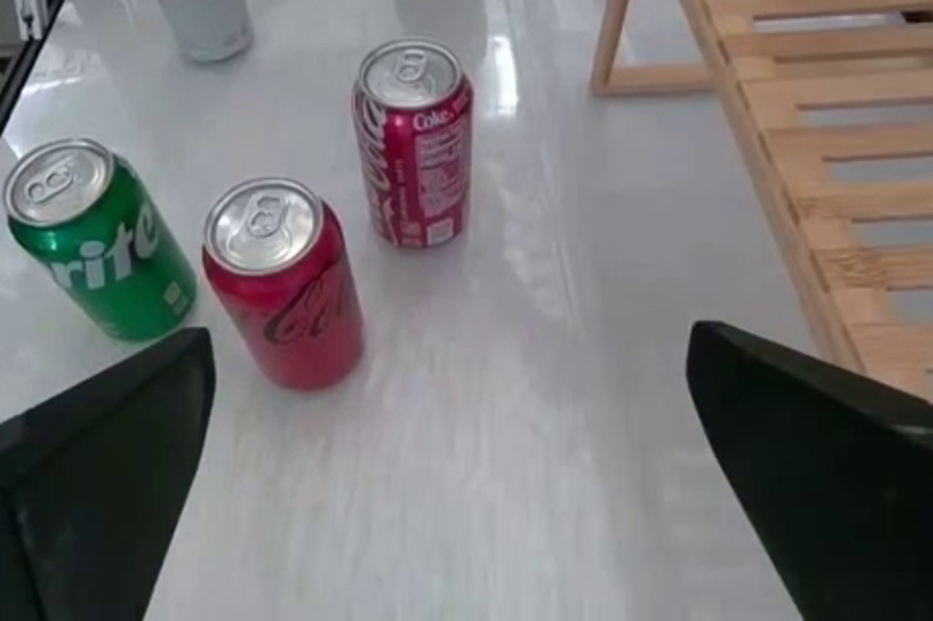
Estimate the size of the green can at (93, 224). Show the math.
Real size ≈ 12.6 cm
Edge pixels: (24, 155), (184, 315)
Apparent size = √((184 − 24)² + (315 − 155)²) = 226 px
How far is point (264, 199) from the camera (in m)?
0.303
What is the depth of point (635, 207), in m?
0.438
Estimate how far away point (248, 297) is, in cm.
29.0
